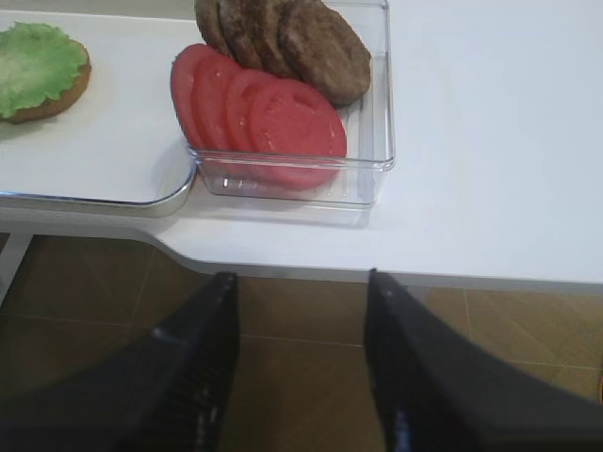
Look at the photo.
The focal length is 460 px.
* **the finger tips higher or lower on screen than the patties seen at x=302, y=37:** lower
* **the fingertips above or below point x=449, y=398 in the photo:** above
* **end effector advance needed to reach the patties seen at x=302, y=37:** 11 in
